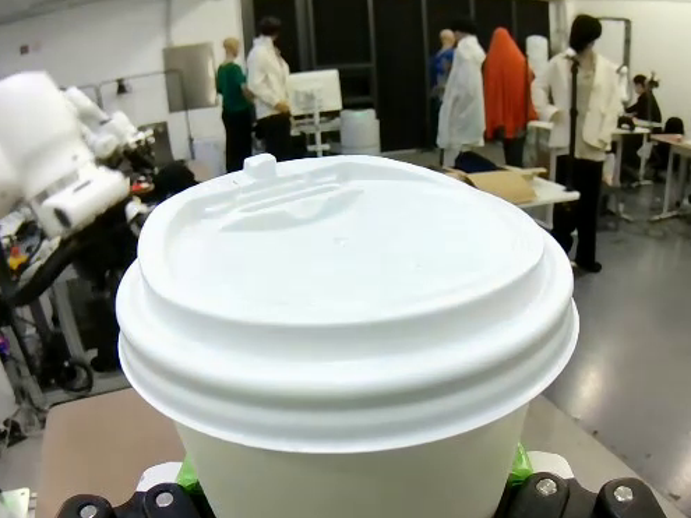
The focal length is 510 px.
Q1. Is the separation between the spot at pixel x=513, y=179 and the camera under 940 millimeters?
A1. nope

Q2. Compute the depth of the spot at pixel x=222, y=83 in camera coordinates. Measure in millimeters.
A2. 4535 millimeters

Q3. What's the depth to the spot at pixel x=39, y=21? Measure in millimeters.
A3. 4829 millimeters

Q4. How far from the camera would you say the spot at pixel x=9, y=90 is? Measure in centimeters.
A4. 40.8 centimeters

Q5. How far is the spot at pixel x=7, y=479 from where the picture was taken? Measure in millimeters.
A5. 1624 millimeters

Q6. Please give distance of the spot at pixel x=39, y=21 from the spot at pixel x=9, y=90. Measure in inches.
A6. 241.6 inches

